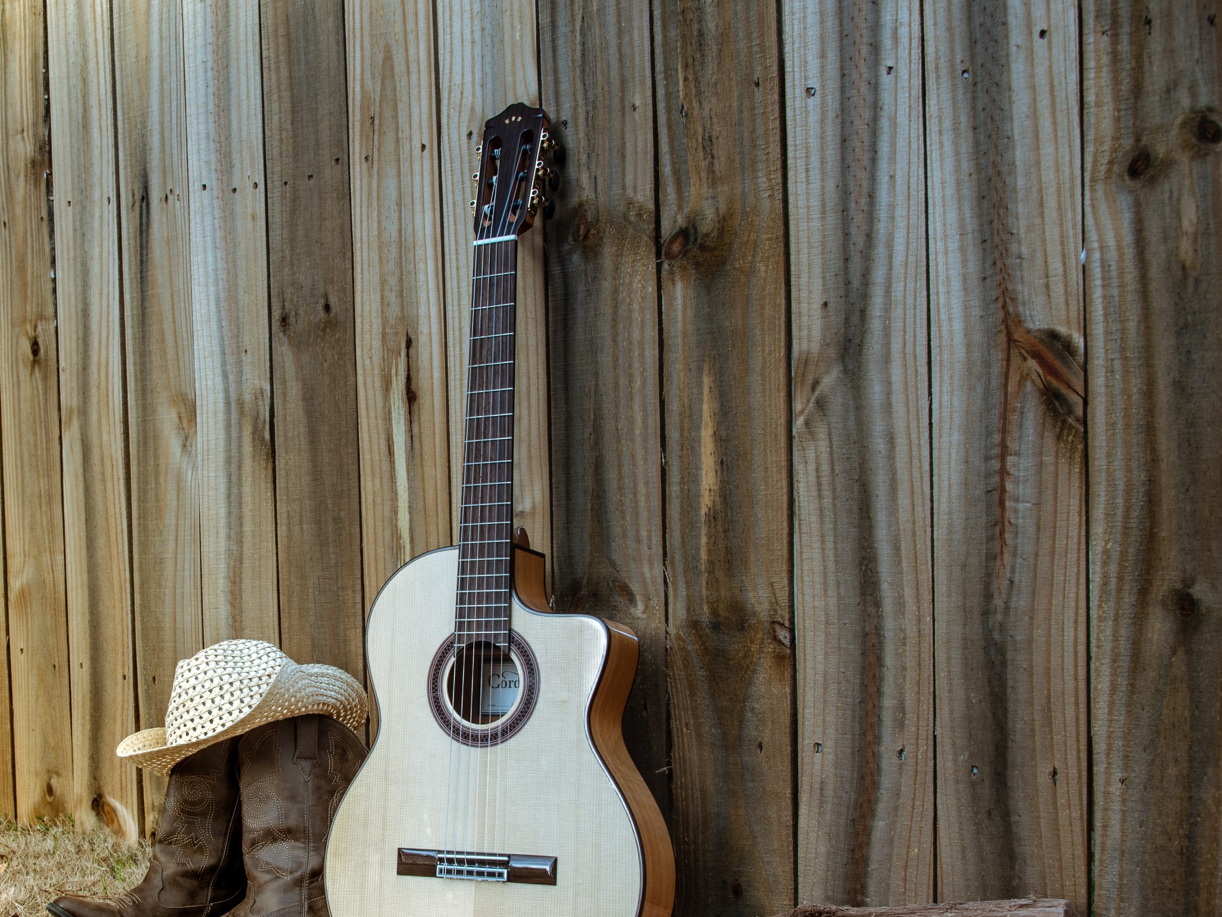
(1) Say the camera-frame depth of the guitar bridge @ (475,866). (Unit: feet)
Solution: Around 5.2 ft
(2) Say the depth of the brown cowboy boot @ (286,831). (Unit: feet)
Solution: Around 5.8 ft
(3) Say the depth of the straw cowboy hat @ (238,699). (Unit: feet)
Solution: Around 5.7 ft
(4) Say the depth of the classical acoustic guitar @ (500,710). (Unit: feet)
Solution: Around 5.4 ft
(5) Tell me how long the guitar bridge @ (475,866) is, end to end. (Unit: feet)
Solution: Around 0.6 ft
